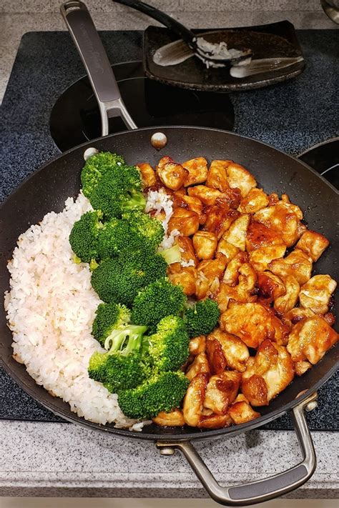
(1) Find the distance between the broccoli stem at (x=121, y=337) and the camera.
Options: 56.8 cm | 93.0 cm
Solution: 56.8 cm
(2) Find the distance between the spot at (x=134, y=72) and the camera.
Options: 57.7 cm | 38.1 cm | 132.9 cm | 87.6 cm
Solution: 87.6 cm
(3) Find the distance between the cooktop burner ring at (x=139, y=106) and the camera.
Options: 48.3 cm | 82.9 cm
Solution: 82.9 cm
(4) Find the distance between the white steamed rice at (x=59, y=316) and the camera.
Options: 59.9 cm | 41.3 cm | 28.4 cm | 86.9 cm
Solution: 59.9 cm
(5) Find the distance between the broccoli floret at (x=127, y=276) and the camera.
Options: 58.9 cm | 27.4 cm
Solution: 58.9 cm
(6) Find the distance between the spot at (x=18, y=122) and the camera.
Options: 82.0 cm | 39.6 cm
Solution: 82.0 cm
